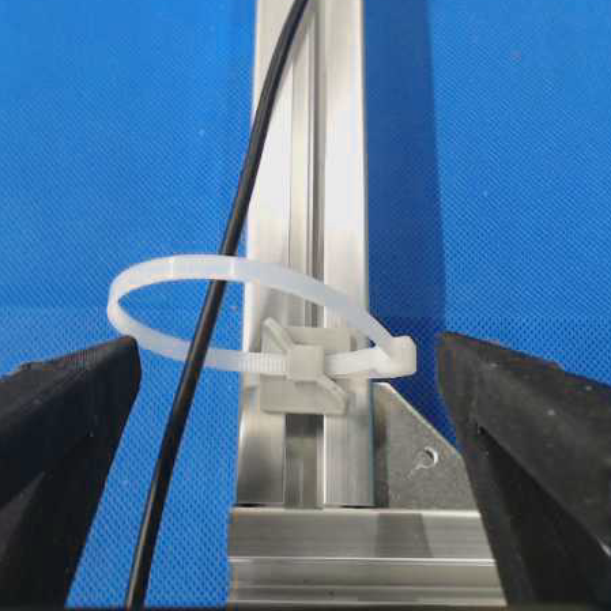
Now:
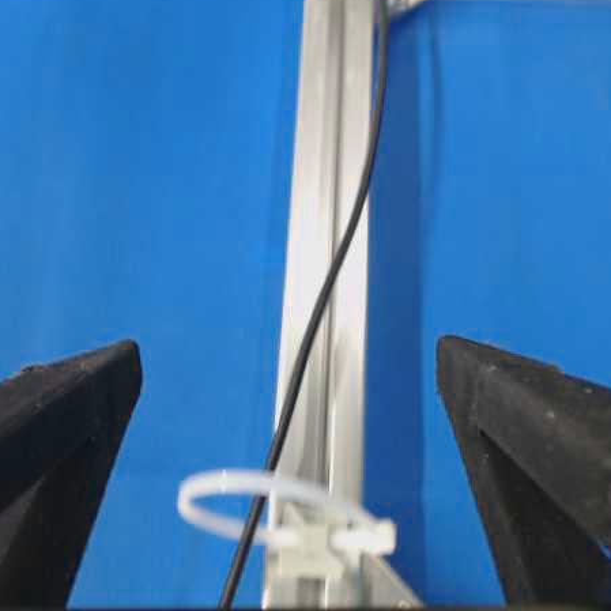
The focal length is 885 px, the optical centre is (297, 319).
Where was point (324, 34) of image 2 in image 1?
out of view
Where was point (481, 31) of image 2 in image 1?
out of view
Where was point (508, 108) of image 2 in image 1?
out of view
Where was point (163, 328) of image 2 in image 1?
[85, 131]
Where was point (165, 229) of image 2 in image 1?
[84, 14]
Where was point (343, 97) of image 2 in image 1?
out of view
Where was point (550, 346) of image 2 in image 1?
[576, 133]
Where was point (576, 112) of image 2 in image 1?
out of view
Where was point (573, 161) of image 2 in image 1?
out of view
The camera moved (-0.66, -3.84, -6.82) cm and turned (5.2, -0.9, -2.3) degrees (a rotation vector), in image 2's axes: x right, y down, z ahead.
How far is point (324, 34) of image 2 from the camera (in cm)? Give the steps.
Same point in image 1: out of view, so can't triangulate
Estimated depth ≈ 39.4 cm
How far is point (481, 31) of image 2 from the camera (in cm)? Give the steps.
Same point in image 1: out of view, so can't triangulate
Estimated depth ≈ 42.2 cm
